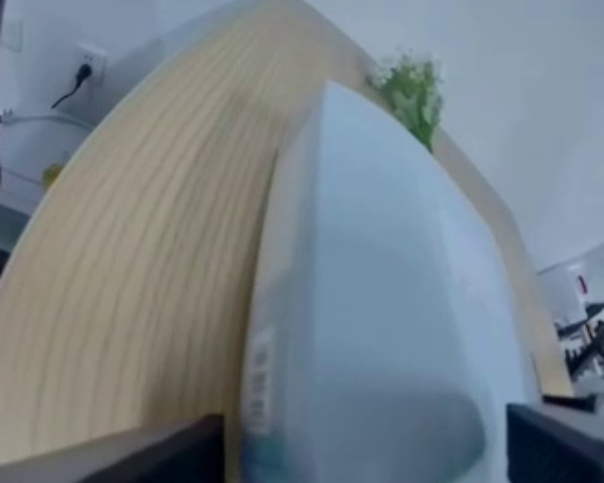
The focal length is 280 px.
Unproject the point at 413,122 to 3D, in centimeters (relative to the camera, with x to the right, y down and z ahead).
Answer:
(18.8, -21.6, 45.0)

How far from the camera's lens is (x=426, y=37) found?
0.524m

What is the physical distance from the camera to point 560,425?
0.128ft

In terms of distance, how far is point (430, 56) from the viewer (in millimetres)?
552

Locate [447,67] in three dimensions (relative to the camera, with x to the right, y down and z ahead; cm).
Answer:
(32.4, -43.3, 56.2)

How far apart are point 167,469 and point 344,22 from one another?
2.388 feet

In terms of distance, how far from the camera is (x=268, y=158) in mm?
209

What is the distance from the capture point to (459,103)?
62.3 centimetres

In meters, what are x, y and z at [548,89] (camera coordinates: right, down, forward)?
(0.615, -0.435, 0.519)

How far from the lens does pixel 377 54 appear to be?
0.574 meters

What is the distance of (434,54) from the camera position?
21.57 inches

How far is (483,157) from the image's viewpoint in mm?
721

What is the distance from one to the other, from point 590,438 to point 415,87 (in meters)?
0.539

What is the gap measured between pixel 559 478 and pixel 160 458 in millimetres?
89

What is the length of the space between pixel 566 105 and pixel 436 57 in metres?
0.413

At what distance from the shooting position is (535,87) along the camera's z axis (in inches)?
20.84
